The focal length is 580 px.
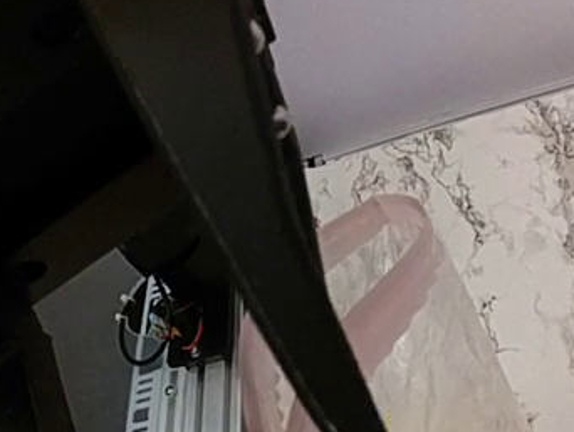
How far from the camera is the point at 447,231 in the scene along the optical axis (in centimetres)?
54.2

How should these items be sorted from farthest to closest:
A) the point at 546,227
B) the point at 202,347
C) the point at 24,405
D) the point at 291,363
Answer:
1. the point at 202,347
2. the point at 546,227
3. the point at 24,405
4. the point at 291,363

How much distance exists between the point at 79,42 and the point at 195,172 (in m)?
0.035

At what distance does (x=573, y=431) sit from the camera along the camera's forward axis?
1.195ft

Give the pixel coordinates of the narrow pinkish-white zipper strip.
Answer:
(393, 301)

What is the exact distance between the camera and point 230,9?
0.064 meters

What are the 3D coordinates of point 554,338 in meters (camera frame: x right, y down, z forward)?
(0.214, 0.095, 0.421)

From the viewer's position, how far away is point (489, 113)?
2.083 feet

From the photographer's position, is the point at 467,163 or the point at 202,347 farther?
the point at 467,163

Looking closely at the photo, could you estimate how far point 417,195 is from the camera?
0.590m

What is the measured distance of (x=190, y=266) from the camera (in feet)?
1.838

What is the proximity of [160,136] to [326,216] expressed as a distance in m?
0.563

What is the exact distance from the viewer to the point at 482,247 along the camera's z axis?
0.512 meters

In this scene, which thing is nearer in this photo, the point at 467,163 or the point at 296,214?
the point at 296,214

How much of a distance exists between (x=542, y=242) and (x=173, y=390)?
373 millimetres

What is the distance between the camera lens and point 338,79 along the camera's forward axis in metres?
0.684

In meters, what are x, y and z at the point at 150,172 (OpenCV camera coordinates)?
(-0.027, -0.009, 0.113)

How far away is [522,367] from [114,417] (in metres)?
0.390
